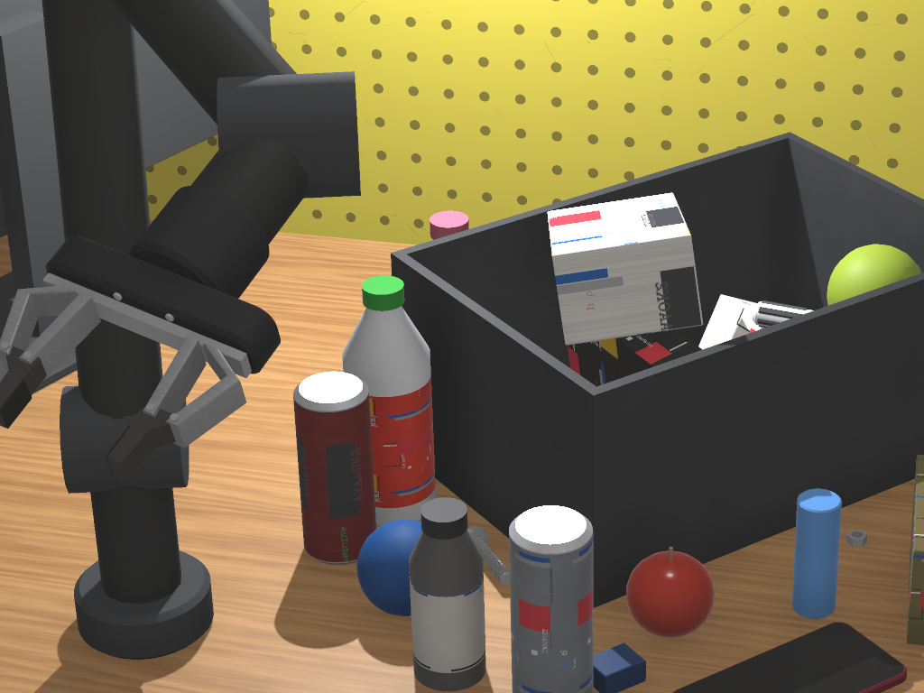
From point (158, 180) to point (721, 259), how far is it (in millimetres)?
634

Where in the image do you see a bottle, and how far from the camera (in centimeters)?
(395, 400), 168.5 centimeters

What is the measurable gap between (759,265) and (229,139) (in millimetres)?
750

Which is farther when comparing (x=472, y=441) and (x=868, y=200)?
(x=868, y=200)

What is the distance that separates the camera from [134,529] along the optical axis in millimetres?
1566

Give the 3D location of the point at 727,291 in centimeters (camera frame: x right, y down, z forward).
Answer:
(21.9, -4.5, 194.6)

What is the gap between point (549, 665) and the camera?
1505 mm

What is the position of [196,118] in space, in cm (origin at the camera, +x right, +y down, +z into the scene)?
(-23.7, -20.3, 210.3)

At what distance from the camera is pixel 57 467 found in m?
1.820

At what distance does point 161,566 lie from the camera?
5.213ft

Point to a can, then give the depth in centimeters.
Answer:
(551, 601), 148.1 centimeters

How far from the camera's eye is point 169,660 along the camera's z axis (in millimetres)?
1596

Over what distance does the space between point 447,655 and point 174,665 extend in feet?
0.626

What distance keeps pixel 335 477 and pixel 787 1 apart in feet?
2.187

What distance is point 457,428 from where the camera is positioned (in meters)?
1.737

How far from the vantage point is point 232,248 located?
1273mm

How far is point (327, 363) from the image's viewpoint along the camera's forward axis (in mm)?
1954

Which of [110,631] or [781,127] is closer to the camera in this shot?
[110,631]

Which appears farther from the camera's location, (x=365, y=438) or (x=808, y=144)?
(x=808, y=144)
